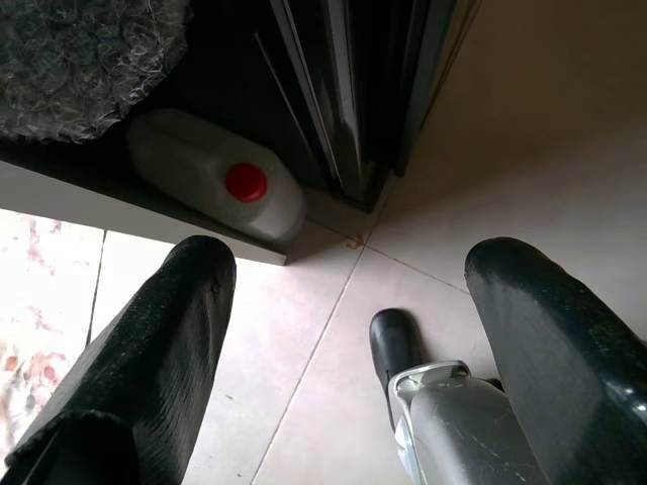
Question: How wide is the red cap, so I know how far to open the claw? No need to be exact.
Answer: ~4cm.

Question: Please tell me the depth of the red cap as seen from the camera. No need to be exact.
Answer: ~44cm.

